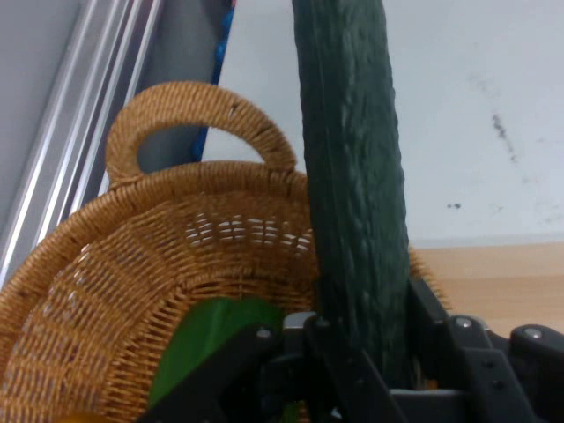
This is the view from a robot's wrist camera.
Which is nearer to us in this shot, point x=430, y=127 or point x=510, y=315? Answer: Point x=510, y=315
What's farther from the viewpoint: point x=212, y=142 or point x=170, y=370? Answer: Point x=212, y=142
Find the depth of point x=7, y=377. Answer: 29.5 cm
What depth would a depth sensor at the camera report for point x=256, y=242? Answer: 32.8 cm
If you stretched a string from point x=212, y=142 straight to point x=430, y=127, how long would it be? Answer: 16.1 cm
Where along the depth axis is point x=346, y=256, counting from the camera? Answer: 15.2 cm
